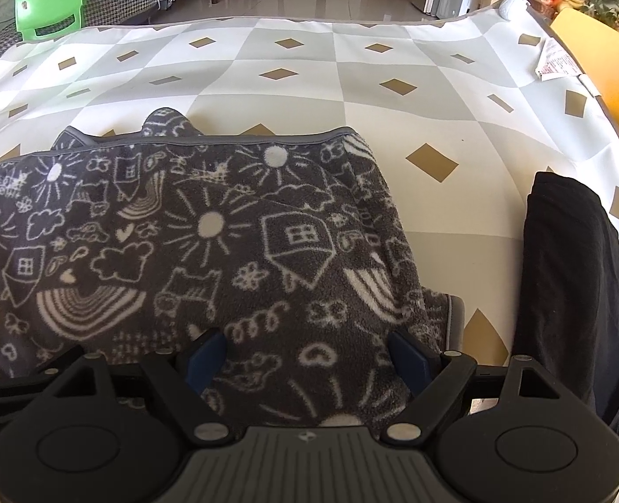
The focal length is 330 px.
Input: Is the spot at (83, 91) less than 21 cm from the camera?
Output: no
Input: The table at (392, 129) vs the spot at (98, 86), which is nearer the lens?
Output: the table at (392, 129)
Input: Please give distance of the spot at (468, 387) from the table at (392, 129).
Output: 28.9 cm
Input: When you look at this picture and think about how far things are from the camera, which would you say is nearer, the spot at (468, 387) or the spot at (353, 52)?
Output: the spot at (468, 387)
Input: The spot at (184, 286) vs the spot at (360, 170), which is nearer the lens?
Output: the spot at (184, 286)
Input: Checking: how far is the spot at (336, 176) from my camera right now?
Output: 20.7 cm
